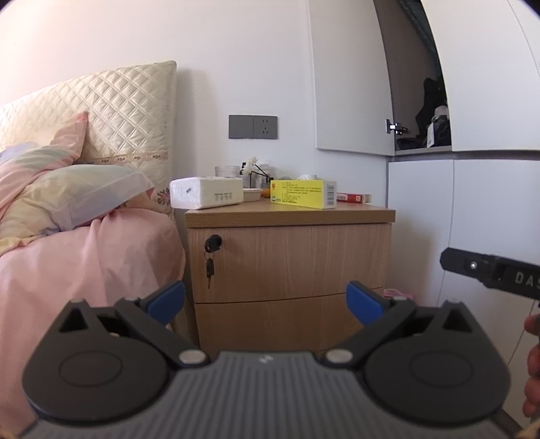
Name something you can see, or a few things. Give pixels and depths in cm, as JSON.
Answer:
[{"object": "yellow box", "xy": [302, 194], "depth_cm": 49.1}, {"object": "white tissue pack", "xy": [207, 191], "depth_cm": 45.4}, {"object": "red packet", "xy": [353, 198], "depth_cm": 61.0}, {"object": "key", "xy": [209, 268], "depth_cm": 40.2}, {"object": "wooden nightstand", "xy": [290, 263], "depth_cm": 45.7}]

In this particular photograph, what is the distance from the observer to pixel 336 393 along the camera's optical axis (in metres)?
0.046

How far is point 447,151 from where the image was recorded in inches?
24.74

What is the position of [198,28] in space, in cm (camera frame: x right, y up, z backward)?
(-27.3, 76.7, -72.0)

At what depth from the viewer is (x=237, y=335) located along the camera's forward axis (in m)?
0.467

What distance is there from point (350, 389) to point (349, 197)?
2.012 feet

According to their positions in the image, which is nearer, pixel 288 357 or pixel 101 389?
pixel 101 389

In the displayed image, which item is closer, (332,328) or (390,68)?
(332,328)

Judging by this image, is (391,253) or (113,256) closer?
(113,256)

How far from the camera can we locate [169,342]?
65 millimetres

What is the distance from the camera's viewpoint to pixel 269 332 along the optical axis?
47.6 centimetres

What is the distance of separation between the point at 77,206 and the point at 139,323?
40.5 centimetres

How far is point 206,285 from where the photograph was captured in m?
0.440

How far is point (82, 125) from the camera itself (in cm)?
57.3

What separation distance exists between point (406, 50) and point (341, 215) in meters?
1.050

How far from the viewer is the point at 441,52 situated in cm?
51.1

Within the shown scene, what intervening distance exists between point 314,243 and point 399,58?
3.384ft

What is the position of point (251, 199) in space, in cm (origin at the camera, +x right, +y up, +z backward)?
(-4.4, 6.5, -62.6)
